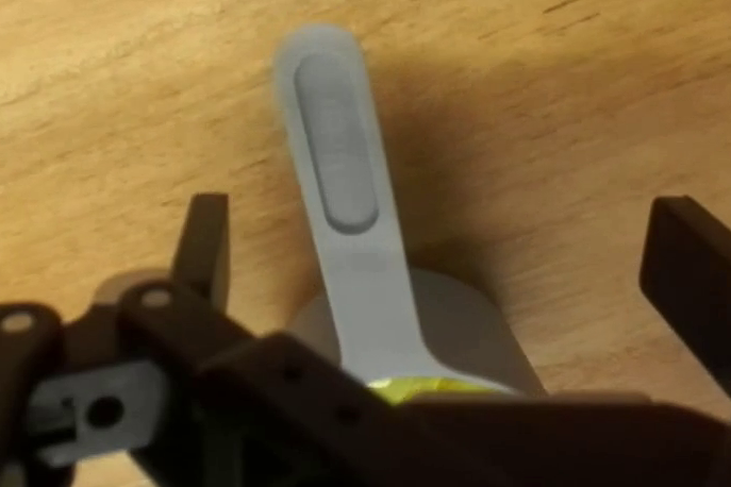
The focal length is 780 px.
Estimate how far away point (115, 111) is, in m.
0.22
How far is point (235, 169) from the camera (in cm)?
22.9
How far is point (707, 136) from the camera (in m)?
0.22
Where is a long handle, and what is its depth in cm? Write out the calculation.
Location: (324, 95)
Edge pixels: (306, 210), (392, 191)
Span in the image = sqrt((392 - 306)^2 + (210 - 191)^2) = 88 px
Actual span: about 1.9 cm
Depth = focal length * actual span / span in the image = 780 * 1.9 / 88 = 16.8 cm
